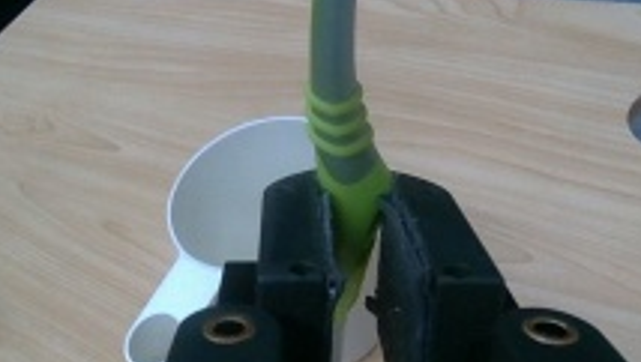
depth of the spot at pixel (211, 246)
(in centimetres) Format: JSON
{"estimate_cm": 27.1}

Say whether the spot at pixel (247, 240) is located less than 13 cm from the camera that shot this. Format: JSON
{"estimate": false}

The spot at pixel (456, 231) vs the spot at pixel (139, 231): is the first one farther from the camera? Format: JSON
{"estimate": false}

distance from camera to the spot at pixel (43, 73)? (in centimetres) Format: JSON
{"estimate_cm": 52.8}

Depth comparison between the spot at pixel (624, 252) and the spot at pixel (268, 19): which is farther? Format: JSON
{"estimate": "spot at pixel (268, 19)"}

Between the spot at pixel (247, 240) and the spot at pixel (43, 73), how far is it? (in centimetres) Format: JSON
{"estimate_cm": 32.8}

